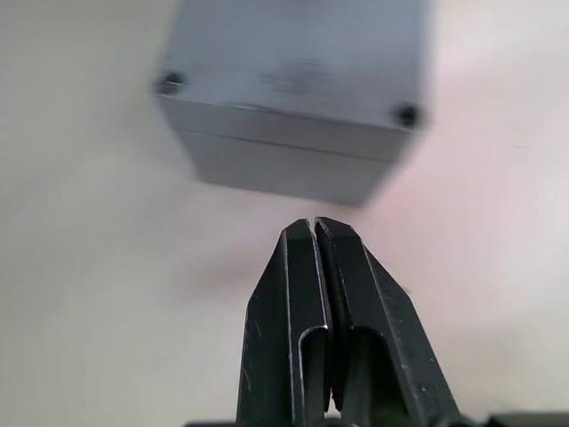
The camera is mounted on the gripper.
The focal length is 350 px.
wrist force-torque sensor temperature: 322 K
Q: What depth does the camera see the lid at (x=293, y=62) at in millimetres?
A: 98
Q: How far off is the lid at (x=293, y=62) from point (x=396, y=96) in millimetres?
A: 30
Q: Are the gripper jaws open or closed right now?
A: They're closed or very nearly so, with the tips almost touching.
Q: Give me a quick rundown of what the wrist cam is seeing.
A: A grey box with dark spots at its near corners sits on a pale surface, partly cut off by the top of the frame. Black gripper fingers come up from the bottom edge, pointing toward it. The box is a bit blurry and nothing is being held.
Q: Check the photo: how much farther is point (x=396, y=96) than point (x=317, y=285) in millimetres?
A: 29
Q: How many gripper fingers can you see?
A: Two fingers
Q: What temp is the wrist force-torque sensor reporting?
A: The wrist force-torque sensor is reporting 322 K.
